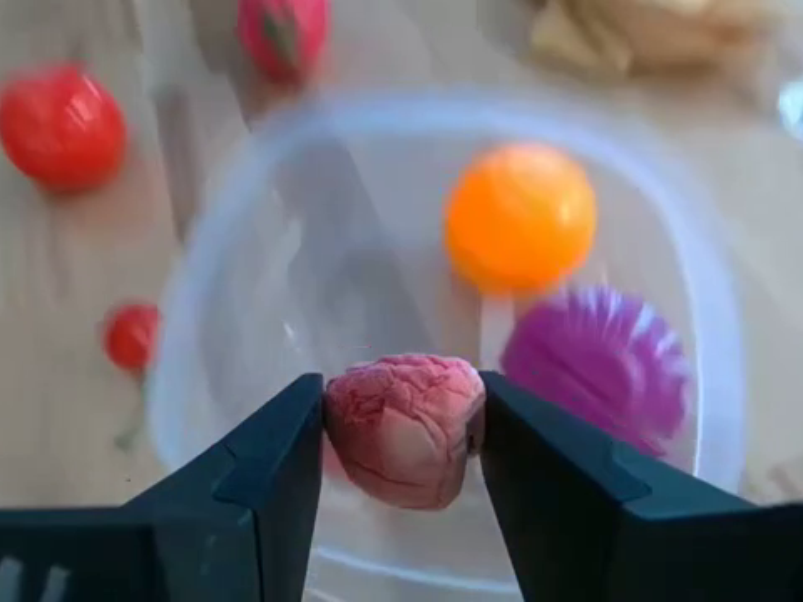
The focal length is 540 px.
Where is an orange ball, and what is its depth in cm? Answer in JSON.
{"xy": [521, 216], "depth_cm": 18.2}
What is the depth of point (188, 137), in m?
0.281
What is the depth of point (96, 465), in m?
0.198
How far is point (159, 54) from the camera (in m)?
0.318
